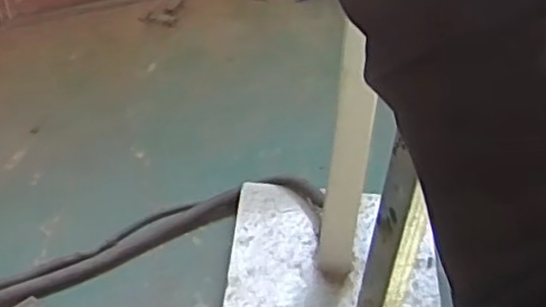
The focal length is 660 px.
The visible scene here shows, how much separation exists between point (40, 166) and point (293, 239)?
2.050ft

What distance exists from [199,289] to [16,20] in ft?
3.660

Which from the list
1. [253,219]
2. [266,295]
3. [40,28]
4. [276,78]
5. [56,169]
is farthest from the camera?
[40,28]

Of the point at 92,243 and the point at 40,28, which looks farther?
the point at 40,28

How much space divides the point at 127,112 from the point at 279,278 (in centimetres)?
69.1

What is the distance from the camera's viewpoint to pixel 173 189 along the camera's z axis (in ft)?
4.874

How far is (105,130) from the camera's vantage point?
1.662 metres

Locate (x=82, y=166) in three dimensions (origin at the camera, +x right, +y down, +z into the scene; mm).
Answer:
(-452, 31, 1542)

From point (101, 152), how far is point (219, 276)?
480 mm

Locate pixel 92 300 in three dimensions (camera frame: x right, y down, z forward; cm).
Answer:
(-35.0, 28.6, 127.1)

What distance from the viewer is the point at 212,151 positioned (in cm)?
157.4

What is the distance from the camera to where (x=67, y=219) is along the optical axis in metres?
1.418

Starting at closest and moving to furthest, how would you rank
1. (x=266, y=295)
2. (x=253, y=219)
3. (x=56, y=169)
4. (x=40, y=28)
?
(x=266, y=295), (x=253, y=219), (x=56, y=169), (x=40, y=28)

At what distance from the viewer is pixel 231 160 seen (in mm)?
1537

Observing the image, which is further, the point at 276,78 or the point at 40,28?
the point at 40,28

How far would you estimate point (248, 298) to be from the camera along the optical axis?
122.6 cm

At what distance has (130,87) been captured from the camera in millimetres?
1789

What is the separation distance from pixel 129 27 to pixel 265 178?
30.82 inches

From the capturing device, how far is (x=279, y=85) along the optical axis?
170.3 centimetres

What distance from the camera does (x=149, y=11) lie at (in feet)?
6.462

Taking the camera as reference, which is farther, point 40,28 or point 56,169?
point 40,28

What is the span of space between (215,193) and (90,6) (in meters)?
0.908

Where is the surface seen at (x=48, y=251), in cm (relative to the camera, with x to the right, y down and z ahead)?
(-47.2, 20.7, 136.8)
